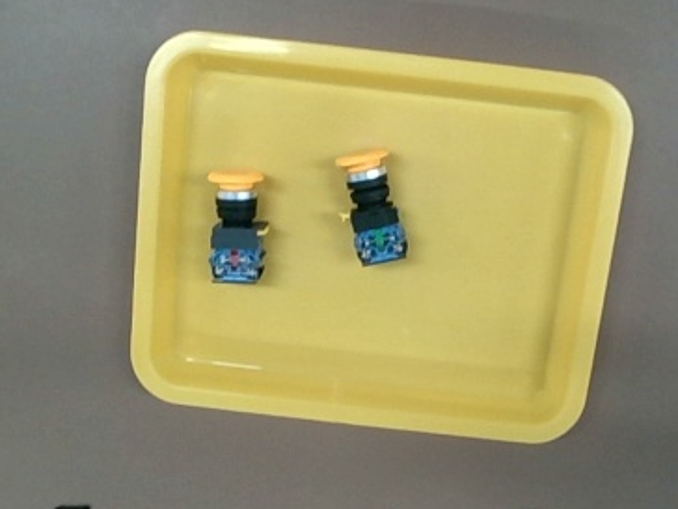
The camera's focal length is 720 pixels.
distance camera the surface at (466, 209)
53 centimeters

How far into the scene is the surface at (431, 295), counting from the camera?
54 centimeters

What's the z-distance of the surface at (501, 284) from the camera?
54 centimeters

